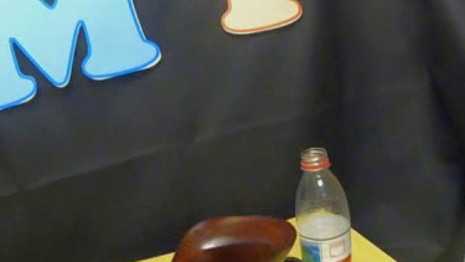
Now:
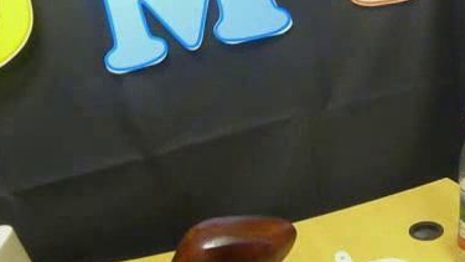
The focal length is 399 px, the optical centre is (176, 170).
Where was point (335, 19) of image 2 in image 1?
[209, 48]
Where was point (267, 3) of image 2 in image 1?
[135, 36]
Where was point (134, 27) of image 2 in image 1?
[5, 66]
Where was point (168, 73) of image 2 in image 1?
[38, 110]
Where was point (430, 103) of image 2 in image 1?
[310, 131]
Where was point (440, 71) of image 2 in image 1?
[322, 97]
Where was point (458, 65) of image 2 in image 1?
[342, 90]
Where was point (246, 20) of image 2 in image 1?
[113, 55]
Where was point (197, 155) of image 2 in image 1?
[65, 189]
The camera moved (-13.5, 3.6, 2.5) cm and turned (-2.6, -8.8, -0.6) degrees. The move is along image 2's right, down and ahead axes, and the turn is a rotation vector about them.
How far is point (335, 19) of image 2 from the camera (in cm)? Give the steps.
In image 1: (209, 48)
Lens distortion: too large to triangulate
Estimated depth: about 65.4 cm
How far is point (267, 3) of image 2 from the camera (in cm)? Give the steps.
In image 1: (135, 36)
Lens distortion: too large to triangulate
Estimated depth: about 65.9 cm
